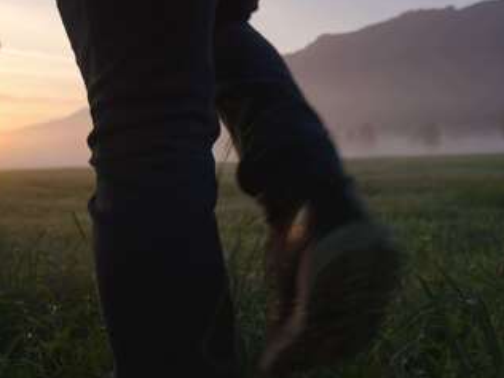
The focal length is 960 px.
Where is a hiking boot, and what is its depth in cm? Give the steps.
Location: (326, 281)
Edges: (305, 369), (348, 185)
Span in pixels = sqrt((348 - 305)^2 + (369 - 185)^2) = 189 px
Real span ≈ 25.0 cm
Depth = focal length * real span / span in pixels = 960 * 25.0 / 189 = 127.0 cm
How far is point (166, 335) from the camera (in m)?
1.268
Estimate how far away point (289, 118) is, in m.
1.299
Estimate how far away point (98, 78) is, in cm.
127.9
